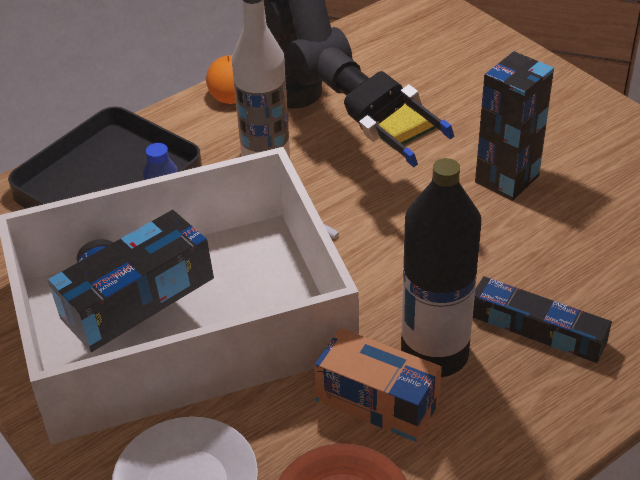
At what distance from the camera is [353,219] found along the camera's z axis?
64.74 inches

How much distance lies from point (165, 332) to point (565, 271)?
553 millimetres

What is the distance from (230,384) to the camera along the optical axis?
4.619 ft

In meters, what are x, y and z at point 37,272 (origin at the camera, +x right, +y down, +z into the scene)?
(-0.392, 0.045, 1.566)

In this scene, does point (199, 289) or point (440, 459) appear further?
point (199, 289)

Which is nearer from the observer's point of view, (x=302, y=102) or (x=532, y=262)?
(x=532, y=262)

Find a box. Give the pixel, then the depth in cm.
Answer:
[513,124], 157.4 cm

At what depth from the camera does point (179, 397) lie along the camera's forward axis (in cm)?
139.1

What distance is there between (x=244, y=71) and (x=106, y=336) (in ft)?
1.46

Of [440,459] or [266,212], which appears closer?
[440,459]

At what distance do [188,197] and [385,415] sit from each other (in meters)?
0.43

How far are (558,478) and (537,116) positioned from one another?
53.4 centimetres

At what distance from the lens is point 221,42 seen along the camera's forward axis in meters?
3.66

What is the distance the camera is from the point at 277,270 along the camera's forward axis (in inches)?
61.77

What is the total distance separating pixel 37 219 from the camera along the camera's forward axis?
1.50m

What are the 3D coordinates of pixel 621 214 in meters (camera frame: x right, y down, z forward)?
(0.438, -0.037, 1.635)

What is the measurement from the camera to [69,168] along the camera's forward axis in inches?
68.61

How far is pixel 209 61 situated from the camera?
3.58 meters
